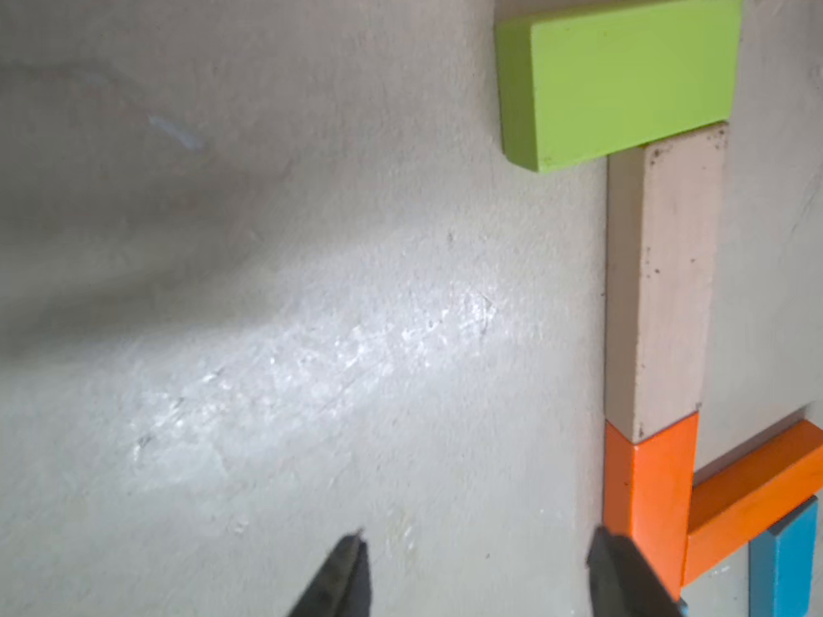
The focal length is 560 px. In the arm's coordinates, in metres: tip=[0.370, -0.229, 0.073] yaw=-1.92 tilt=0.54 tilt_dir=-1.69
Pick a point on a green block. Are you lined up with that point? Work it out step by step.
Green block: at (619, 73)
Spot straight below the gripper: (396, 414)
Offset right in the image ≈ 0.049 m
Offset up in the image ≈ 0.073 m
Image right, in the arm's axes = (cos(yaw), sin(yaw)) = (cos(-1.92), sin(-1.92)) = (-0.342, -0.940)
Image up, in the arm's axes = (-sin(yaw), cos(yaw)) = (0.940, -0.342)
Move = offset right * image right + offset up * image up = 0.049 * (-0.342, -0.940) + 0.073 * (0.940, -0.342) = (0.052, -0.071) m
New position = tip + move = (0.370, -0.229) + (0.052, -0.071) = (0.422, -0.300) m
Distance to move = sqrt(0.052^2 + (-0.071)^2) = 0.088 m
Lined up (within 0.02 m)? 0.088 >= 0.02, so no
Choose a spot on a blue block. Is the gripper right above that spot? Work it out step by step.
Blue block: at (786, 548)
Spot straight below the gripper: (396, 414)
Offset right in the image ≈ 0.175 m
Offset up in the image ≈ -0.125 m
Image right, in the arm's axes = (cos(yaw), sin(yaw)) = (cos(-1.92), sin(-1.92)) = (-0.342, -0.940)
Image up, in the arm's axes = (-sin(yaw), cos(yaw)) = (0.940, -0.342)
Move = offset right * image right + offset up * image up = 0.175 * (-0.342, -0.940) + (-0.125) * (0.940, -0.342) = (-0.177, -0.122) m
New position = tip + move = (0.370, -0.229) + (-0.177, -0.122) = (0.193, -0.351) m
Distance to move = sqrt((-0.177)^2 + (-0.122)^2) = 0.215 m
Lined up (within 0.02 m)? 0.215 >= 0.02, so no
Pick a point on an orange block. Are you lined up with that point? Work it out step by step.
Orange block: at (752, 493)
Spot straight below the gripper: (396, 414)
Offset right in the image ≈ 0.143 m
Offset up in the image ≈ -0.082 m
Image right, in the arm's axes = (cos(yaw), sin(yaw)) = (cos(-1.92), sin(-1.92)) = (-0.342, -0.940)
Image up, in the arm's axes = (-sin(yaw), cos(yaw)) = (0.940, -0.342)
Move = offset right * image right + offset up * image up = 0.143 * (-0.342, -0.940) + (-0.082) * (0.940, -0.342) = (-0.126, -0.106) m
New position = tip + move = (0.370, -0.229) + (-0.126, -0.106) = (0.244, -0.335) m
Distance to move = sqrt((-0.126)^2 + (-0.106)^2) = 0.165 m
Lined up (within 0.02 m)? 0.165 >= 0.02, so no
